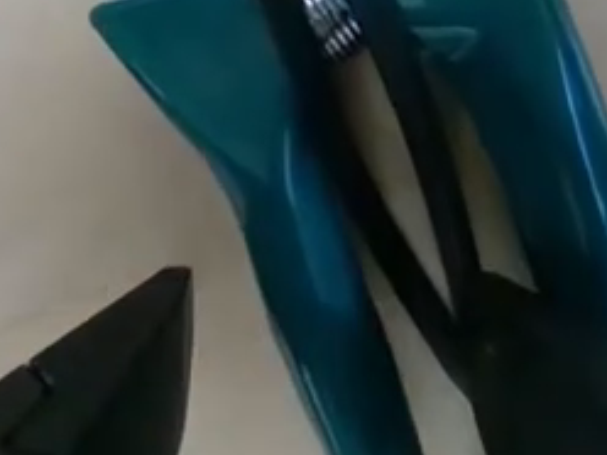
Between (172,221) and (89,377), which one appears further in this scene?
(172,221)

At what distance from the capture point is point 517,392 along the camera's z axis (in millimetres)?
91

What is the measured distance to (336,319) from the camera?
98mm

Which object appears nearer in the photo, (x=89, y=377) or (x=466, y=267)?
(x=89, y=377)

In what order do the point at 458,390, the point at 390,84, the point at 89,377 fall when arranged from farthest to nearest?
the point at 458,390 → the point at 390,84 → the point at 89,377

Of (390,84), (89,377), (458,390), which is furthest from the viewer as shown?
(458,390)

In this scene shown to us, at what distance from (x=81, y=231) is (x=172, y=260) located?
0.013 m

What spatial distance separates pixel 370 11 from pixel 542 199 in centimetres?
3.0

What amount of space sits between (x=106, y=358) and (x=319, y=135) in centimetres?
3.6

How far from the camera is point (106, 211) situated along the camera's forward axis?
0.109 meters

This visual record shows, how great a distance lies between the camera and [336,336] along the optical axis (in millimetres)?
99

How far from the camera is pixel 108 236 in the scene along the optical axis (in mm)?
111

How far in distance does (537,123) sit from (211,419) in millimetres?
65

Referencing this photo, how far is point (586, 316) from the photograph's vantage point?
9.7 centimetres

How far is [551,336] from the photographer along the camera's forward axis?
0.281 ft

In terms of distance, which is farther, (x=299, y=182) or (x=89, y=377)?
(x=299, y=182)

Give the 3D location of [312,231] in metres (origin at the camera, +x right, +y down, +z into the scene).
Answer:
(0.001, 0.000, 0.095)

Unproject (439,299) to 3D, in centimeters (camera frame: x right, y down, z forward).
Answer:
(1.8, 0.9, 10.7)

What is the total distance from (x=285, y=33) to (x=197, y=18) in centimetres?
1.1

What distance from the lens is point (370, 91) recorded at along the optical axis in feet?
0.324

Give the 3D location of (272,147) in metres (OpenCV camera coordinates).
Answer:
(-0.004, -0.009, 0.092)

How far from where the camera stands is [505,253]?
105 millimetres

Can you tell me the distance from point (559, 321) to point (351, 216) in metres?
0.027
